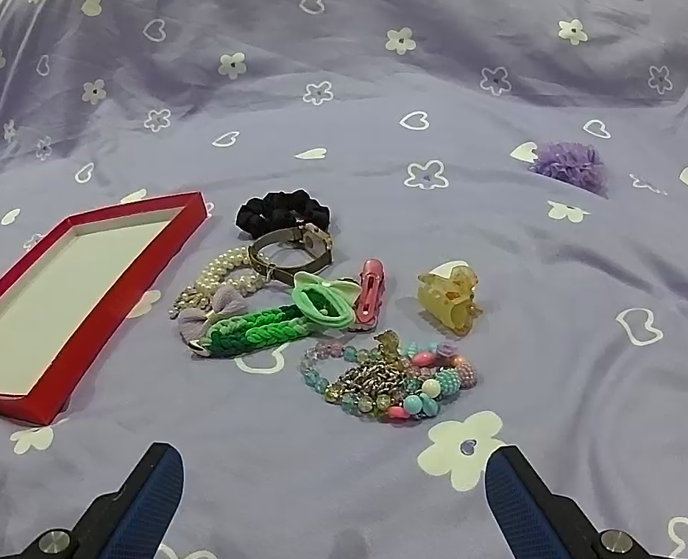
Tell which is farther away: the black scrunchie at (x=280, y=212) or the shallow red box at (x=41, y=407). the black scrunchie
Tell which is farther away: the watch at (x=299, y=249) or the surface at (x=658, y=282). the watch at (x=299, y=249)
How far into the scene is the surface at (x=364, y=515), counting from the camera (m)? 0.172 m
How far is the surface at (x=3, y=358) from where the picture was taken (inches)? 12.7 in
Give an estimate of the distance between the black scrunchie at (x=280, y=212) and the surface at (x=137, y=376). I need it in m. 0.187 m
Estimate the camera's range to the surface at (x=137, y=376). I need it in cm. 27.2 cm
